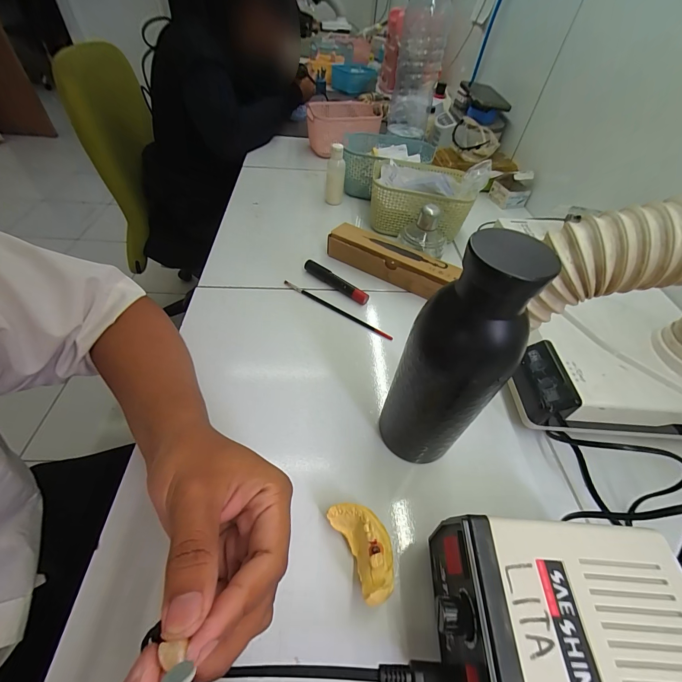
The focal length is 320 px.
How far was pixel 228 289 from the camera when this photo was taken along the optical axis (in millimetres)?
436

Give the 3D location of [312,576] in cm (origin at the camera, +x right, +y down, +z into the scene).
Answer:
(-2.1, 17.5, 23.6)

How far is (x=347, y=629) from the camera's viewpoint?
0.22 m

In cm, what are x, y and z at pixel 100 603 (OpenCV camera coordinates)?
(-16.9, 18.3, 22.2)

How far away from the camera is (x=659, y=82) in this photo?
1.841 ft

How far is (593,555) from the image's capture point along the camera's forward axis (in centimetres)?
18.4

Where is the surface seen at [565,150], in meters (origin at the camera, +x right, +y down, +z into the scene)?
(0.471, -0.399, 0.665)

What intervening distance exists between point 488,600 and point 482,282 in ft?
0.55

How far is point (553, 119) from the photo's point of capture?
62.7 cm

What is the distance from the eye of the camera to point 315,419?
0.34m

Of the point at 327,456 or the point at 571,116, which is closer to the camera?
the point at 327,456

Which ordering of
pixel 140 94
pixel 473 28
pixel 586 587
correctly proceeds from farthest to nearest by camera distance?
pixel 140 94 → pixel 473 28 → pixel 586 587

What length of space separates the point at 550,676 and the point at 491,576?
42 mm

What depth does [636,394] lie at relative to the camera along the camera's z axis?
0.28 m

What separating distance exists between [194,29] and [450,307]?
87.8 cm

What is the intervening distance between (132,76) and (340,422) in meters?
1.16

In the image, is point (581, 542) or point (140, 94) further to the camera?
point (140, 94)

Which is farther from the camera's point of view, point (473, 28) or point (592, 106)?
point (473, 28)

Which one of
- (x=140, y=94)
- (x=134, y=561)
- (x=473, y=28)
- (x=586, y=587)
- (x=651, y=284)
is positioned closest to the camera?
(x=586, y=587)

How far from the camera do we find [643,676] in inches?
6.02

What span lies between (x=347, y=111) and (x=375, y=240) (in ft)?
1.50

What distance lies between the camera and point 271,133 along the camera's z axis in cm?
81.2

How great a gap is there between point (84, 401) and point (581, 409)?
4.545 feet
